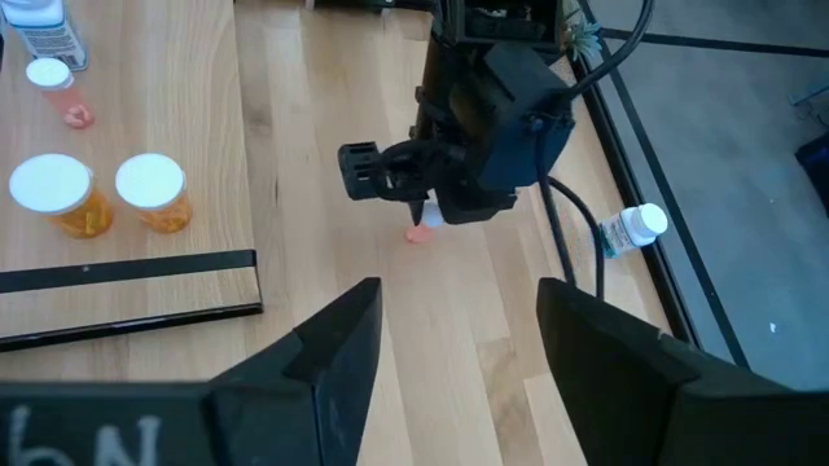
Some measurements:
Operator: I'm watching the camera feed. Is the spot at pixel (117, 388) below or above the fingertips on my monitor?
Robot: below
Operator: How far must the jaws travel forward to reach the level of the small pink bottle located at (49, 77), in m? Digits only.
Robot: 0.242
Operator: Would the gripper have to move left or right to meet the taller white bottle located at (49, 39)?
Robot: left
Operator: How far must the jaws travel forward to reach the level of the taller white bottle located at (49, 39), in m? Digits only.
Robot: 0.286
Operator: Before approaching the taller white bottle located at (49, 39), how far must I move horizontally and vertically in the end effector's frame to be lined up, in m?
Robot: left by 0.321, then up by 0.082
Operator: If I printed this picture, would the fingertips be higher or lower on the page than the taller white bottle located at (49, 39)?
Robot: lower
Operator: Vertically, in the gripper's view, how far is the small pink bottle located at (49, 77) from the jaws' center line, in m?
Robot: up by 0.052
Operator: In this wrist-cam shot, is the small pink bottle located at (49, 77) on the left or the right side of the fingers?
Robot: left
